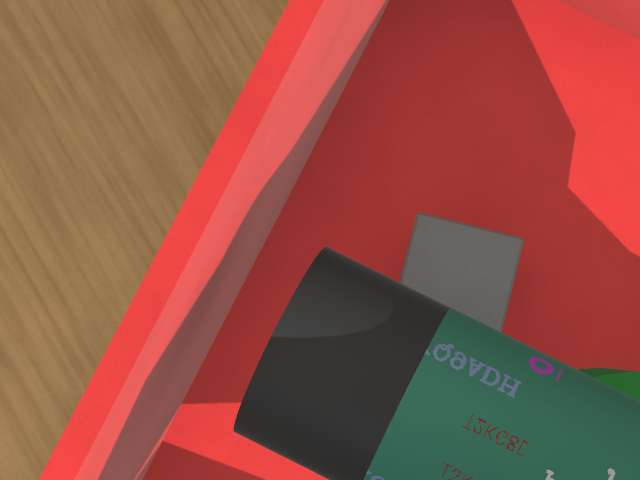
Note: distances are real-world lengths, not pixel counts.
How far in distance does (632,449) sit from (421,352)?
6.4 centimetres

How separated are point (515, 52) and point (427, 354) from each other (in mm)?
167

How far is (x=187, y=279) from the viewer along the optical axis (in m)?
0.572

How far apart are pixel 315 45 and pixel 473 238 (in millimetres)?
119

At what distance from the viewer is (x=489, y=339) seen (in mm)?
613

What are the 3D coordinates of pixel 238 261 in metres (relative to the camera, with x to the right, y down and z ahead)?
(-0.025, 0.007, 0.674)

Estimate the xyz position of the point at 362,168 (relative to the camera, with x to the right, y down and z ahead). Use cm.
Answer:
(1.4, -2.4, 72.9)

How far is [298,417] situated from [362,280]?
43 millimetres

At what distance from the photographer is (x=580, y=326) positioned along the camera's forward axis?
721 mm

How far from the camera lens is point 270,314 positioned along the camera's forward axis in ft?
2.366

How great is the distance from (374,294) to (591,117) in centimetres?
15.3

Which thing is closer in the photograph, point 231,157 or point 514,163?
point 231,157

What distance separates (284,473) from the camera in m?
0.713

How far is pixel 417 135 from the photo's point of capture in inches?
28.76

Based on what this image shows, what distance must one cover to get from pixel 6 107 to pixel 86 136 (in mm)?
29

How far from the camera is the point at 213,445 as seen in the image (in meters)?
0.714

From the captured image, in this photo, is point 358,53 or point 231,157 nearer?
point 231,157

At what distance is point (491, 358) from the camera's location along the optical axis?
606 mm

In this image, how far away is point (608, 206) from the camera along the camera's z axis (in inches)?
28.62

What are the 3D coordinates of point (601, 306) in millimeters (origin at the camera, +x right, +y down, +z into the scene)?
(93, 22, 722)
